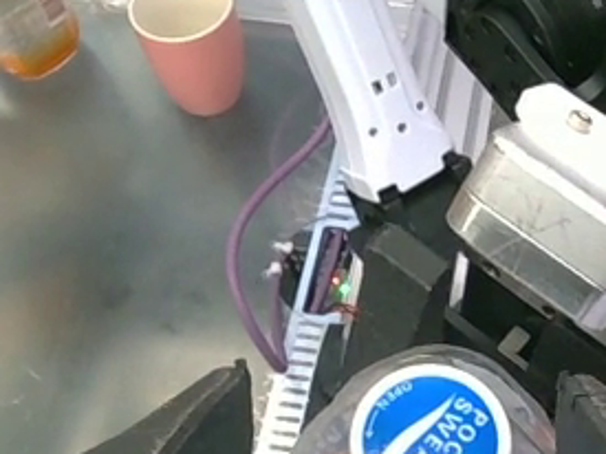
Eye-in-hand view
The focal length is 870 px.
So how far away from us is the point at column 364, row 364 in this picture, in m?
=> Looks like 0.255 m.
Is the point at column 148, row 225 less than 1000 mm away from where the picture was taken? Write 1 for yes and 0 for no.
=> 1
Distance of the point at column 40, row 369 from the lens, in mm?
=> The point at column 40, row 369 sits about 670 mm away.
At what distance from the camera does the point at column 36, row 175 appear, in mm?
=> That's 770 mm.
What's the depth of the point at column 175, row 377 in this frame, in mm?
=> Close to 651 mm.
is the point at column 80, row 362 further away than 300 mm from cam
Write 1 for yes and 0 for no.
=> 1
